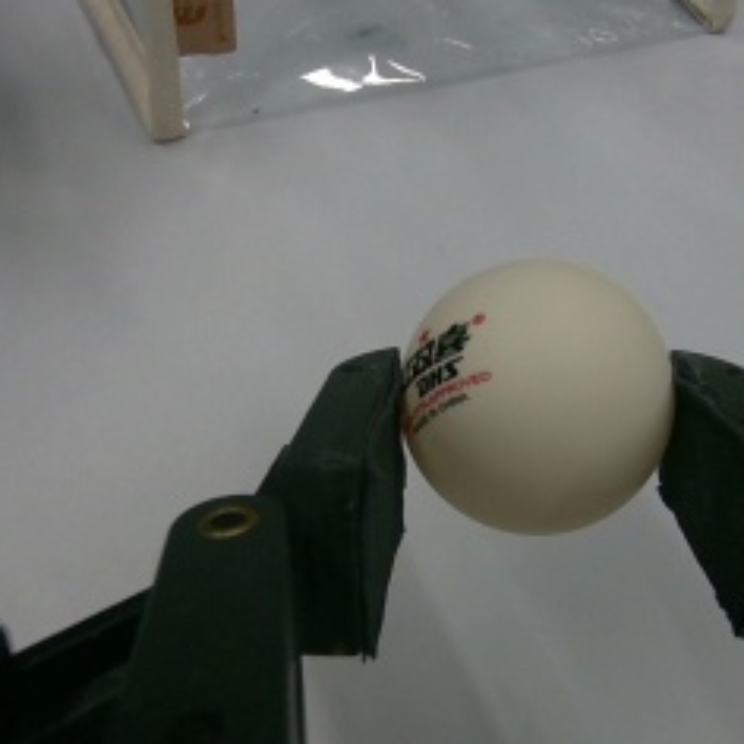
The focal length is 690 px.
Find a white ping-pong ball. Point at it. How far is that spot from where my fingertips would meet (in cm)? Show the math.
Where the fingertips would meet: at (532, 404), depth ~ 11.2 cm
White ping-pong ball: at (537, 417), depth ~ 7.1 cm
Forward = object depth - fingertip depth = 7.1 - 11.2 = -4.1 cm
Right of the fingertips ~ -0.3 cm
Down from the fingertips ~ -0.1 cm
Total distance = sqrt(forward**2 + right**2 + down**2) = sqrt((-4.1)**2 + (-0.3)**2 + (-0.1)**2) = 4.1 cm
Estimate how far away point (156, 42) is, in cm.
19.5
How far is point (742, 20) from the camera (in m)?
0.319
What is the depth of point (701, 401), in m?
0.080
